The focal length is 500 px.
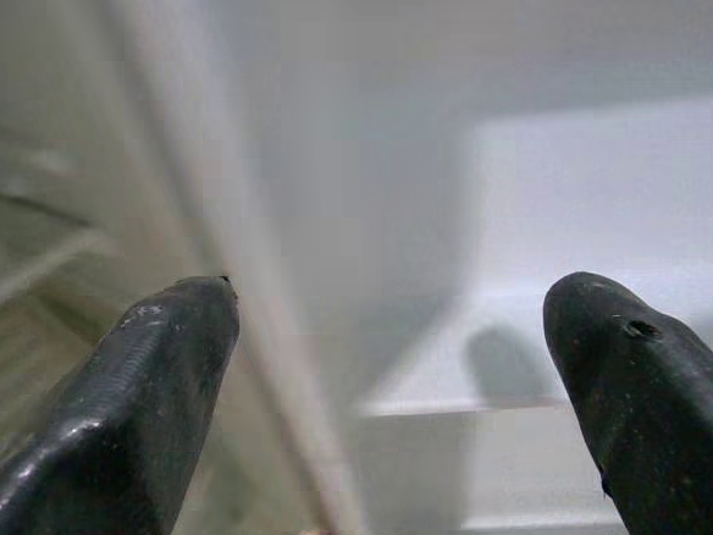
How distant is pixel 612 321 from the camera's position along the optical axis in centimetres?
7.6

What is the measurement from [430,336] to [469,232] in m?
0.05

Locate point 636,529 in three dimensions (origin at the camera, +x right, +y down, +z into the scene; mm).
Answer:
(42, 39, 71)

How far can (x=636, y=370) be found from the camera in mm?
70

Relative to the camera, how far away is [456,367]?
0.689 feet

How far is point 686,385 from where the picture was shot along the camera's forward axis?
6.2 centimetres

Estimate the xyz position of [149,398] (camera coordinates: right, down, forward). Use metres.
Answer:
(-0.027, 0.017, 0.064)

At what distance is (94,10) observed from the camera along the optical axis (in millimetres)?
172

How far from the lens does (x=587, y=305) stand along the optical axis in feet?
0.28

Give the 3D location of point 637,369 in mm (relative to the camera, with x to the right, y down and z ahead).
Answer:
(41, 15, 69)

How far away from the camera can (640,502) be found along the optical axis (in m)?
0.07

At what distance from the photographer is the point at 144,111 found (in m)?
0.20

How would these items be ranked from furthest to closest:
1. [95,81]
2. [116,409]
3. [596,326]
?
[95,81] > [596,326] > [116,409]

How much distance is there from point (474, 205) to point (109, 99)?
0.15 m

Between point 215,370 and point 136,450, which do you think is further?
point 215,370

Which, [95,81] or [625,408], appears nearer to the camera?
[625,408]

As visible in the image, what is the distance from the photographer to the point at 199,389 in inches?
3.21

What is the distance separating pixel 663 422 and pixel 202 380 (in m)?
0.07

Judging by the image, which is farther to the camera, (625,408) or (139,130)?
(139,130)

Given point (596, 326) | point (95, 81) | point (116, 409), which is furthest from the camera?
point (95, 81)
